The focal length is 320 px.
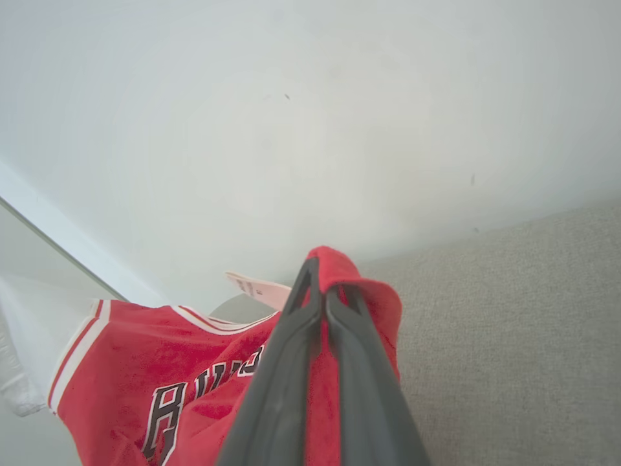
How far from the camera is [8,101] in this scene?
811 mm

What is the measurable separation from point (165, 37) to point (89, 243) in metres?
0.836

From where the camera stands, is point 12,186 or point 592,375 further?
point 12,186

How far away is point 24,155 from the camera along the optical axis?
0.949m

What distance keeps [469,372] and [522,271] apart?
111 mm

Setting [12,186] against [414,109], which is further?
[12,186]

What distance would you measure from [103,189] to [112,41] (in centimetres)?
42.1

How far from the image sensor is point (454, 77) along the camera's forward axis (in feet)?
1.295

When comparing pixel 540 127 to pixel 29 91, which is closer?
pixel 540 127

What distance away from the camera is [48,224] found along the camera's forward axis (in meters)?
1.079

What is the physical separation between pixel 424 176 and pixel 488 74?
154 mm

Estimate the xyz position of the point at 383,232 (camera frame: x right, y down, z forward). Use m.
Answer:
(0.136, 0.000, 0.578)

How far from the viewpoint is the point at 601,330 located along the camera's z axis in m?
0.188

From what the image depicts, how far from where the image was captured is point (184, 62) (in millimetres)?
559

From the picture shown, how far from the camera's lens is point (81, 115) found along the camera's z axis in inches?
29.77

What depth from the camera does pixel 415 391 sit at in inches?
9.53

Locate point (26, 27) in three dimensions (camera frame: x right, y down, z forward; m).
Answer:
(-0.569, -0.412, 0.678)

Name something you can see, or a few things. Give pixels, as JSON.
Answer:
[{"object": "garment", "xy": [136, 362]}]
